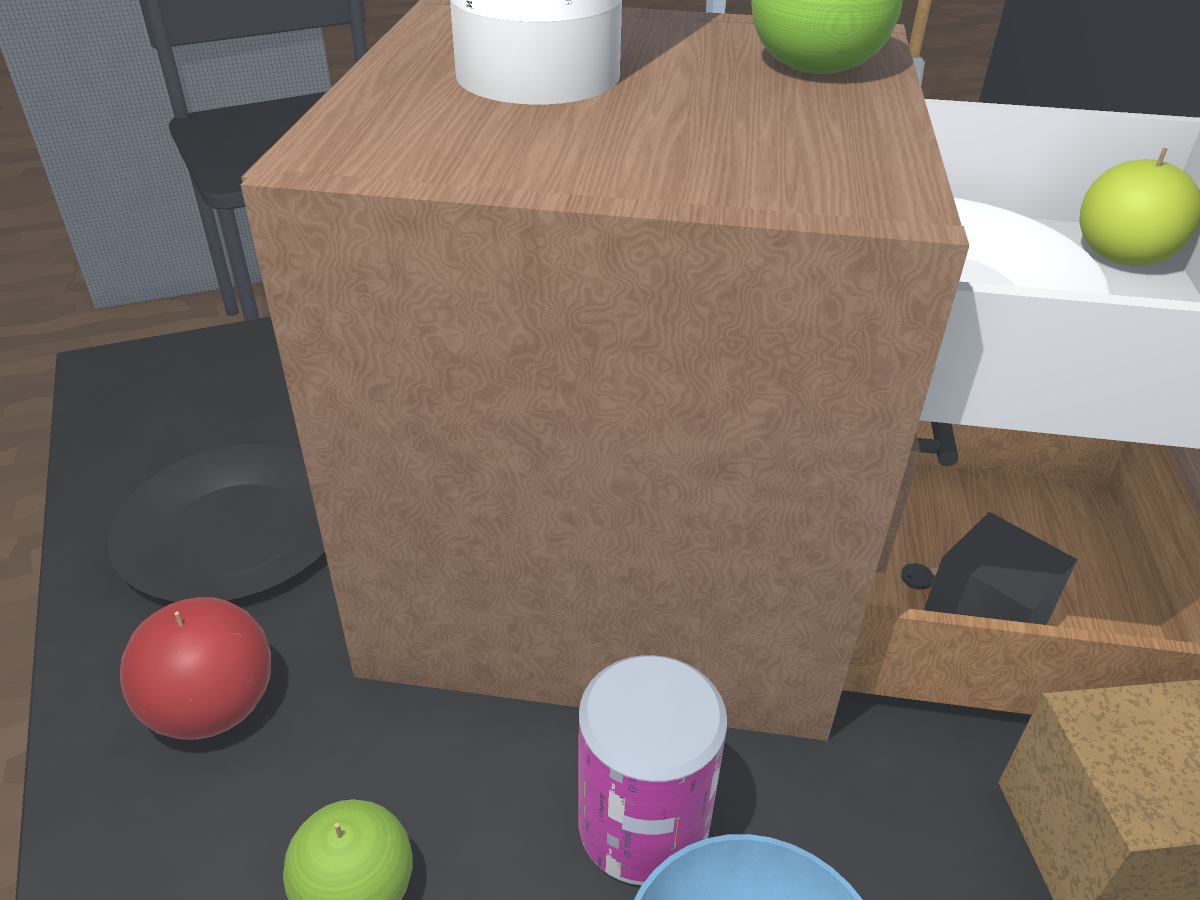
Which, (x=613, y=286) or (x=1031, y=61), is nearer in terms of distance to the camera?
(x=613, y=286)

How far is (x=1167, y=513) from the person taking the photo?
66.0 centimetres

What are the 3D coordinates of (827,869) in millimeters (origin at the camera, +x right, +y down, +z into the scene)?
(116, 214, 501)

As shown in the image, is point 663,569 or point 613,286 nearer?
point 613,286

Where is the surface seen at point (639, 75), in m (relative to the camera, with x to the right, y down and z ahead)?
(0.021, -0.202, 0.531)

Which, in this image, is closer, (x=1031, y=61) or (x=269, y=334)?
(x=269, y=334)

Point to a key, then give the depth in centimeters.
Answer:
(918, 576), 68.0 centimeters

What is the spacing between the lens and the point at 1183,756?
0.498m

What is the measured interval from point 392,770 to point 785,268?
0.377 metres

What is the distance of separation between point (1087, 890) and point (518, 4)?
52.0 cm

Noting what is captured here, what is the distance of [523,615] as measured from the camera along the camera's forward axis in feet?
1.873

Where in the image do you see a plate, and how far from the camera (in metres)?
(218, 525), 0.733 metres

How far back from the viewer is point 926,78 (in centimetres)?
355.6

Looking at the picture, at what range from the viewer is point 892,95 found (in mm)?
515

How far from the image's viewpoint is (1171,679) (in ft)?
1.852

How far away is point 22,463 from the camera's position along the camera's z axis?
1.851 m

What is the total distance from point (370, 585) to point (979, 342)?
35.6cm

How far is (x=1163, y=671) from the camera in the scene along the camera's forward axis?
56.1cm

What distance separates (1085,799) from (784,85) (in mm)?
398
